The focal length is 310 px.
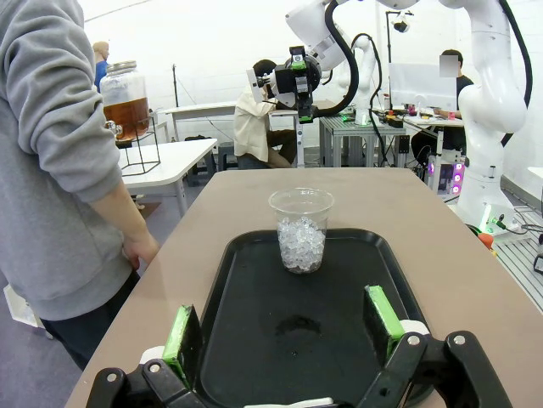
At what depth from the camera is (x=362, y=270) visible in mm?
441

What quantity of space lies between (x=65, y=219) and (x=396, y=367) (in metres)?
0.461

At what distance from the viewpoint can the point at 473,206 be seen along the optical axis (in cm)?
70.4

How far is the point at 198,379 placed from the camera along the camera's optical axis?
27.8 cm

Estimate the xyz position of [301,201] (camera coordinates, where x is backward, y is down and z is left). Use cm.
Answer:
(-45.2, -1.2, -4.4)

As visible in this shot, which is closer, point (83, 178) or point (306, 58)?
point (83, 178)

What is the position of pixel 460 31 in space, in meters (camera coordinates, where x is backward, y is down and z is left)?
(-3.155, -2.432, -2.586)

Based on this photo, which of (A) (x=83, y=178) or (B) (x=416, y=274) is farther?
(B) (x=416, y=274)

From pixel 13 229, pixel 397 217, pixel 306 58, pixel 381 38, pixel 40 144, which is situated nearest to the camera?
pixel 40 144

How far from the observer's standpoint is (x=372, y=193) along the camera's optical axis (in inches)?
27.90

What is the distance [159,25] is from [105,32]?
875 millimetres

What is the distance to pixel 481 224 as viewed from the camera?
2.269 feet

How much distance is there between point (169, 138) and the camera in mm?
3432

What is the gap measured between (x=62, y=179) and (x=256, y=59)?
3.594m

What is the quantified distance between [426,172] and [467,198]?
6.907 ft

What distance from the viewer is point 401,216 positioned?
1.954 feet

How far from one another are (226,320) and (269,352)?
0.077 meters

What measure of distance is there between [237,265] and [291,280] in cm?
9.4

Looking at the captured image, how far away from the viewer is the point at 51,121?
289 mm

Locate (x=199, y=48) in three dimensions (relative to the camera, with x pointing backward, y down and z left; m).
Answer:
(-3.423, -2.015, 0.904)

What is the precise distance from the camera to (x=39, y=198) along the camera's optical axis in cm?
34.7

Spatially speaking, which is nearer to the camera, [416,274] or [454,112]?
[416,274]

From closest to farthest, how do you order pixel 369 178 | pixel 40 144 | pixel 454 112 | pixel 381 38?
1. pixel 40 144
2. pixel 369 178
3. pixel 454 112
4. pixel 381 38
